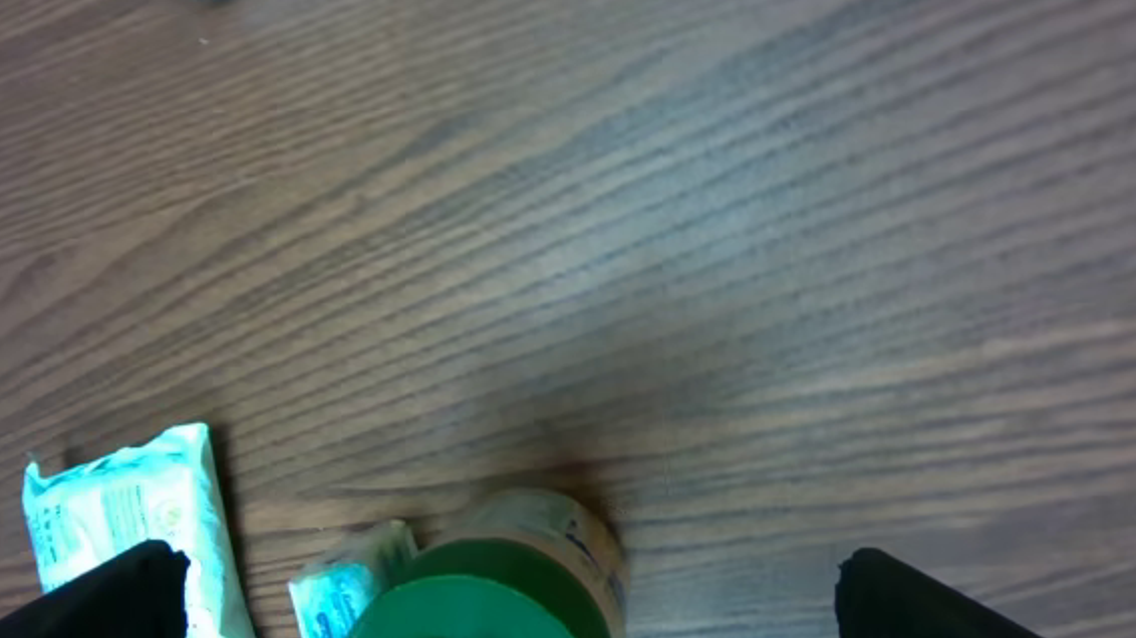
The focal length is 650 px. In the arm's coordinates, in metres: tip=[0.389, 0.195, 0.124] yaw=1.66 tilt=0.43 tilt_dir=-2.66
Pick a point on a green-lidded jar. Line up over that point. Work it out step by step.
Green-lidded jar: pixel (490, 630)
Spot straight below the gripper: (596, 430)
Offset right in the picture: about -0.017 m
Offset up in the picture: about -0.032 m
Picture right, in the arm's axes = (cos(yaw), sin(yaw)) = (cos(1.66), sin(1.66)) = (-0.089, 0.996)
Picture up, in the arm's axes = (-sin(yaw), cos(yaw)) = (-0.996, -0.089)
Move = offset right * picture right + offset up * picture up = -0.017 * (-0.089, 0.996) + (-0.032) * (-0.996, -0.089) = (0.033, -0.014) m
New position = tip + move = (0.389, 0.195) + (0.033, -0.014) = (0.422, 0.181) m
Length of the move = sqrt(0.033^2 + (-0.014)^2) = 0.036 m
Lined up before moving (within 0.02 m)? 0.036 >= 0.02, so no
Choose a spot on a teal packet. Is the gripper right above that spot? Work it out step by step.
Teal packet: pixel (340, 582)
Spot straight below the gripper: (596, 430)
Offset right in the picture: about -0.071 m
Offset up in the picture: about -0.039 m
Picture right, in the arm's axes = (cos(yaw), sin(yaw)) = (cos(1.66), sin(1.66)) = (-0.089, 0.996)
Picture up, in the arm's axes = (-sin(yaw), cos(yaw)) = (-0.996, -0.089)
Move = offset right * picture right + offset up * picture up = -0.071 * (-0.089, 0.996) + (-0.039) * (-0.996, -0.089) = (0.045, -0.067) m
New position = tip + move = (0.389, 0.195) + (0.045, -0.067) = (0.434, 0.128) m
Length of the move = sqrt(0.045^2 + (-0.067)^2) = 0.081 m
Lined up (within 0.02 m)? 0.081 >= 0.02, so no
